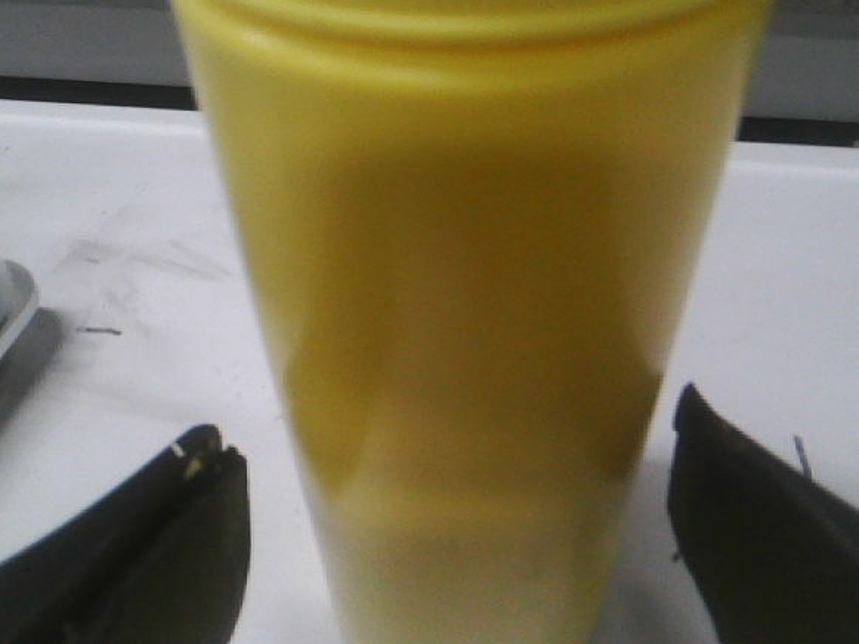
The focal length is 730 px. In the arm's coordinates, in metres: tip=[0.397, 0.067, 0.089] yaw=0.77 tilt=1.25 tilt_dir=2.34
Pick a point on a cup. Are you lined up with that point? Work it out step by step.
Cup: at (470, 133)
Spot straight below the gripper: (457, 471)
Error right in the picture ~ 0.002 m
Error up in the picture ~ -0.006 m, ignoring height (the point only appears above the landing spot because of the viewpoint)
Picture right, in the arm's axes = (cos(yaw), sin(yaw)) = (cos(0.77), sin(0.77)) = (0.718, 0.696)
Picture up, in the arm's axes = (-sin(yaw), cos(yaw)) = (-0.696, 0.718)
Move = error right * picture right + error up * picture up = 0.002 * (0.718, 0.696) + (-0.006) * (-0.696, 0.718) = (0.006, -0.003) m
Goal = tip + move = (0.397, 0.067) + (0.006, -0.003) = (0.403, 0.064) m
Length of the move = sqrt(0.006**2 + (-0.003)**2) = 0.007 m
Lined up (within 0.02 m)? 0.007 < 0.02, so yes
